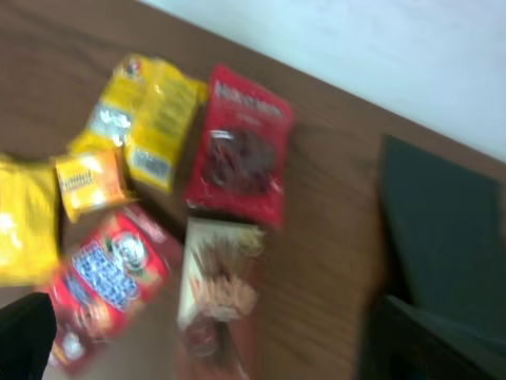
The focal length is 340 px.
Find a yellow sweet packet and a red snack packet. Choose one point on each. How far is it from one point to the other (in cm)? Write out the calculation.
Yellow sweet packet: pixel (20, 260), depth ≈ 30.1 cm
Red snack packet: pixel (235, 186), depth ≈ 36.6 cm
Offset across the image ≈ 20.6 cm
Depth offset = 36.6 - 30.1 = 6.5 cm
Distance = √(offset across the image² + depth offset²) = √(20.6² + 6.5²) = 21.6 cm
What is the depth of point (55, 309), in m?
0.283
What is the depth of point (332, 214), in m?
0.415
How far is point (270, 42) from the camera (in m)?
0.468
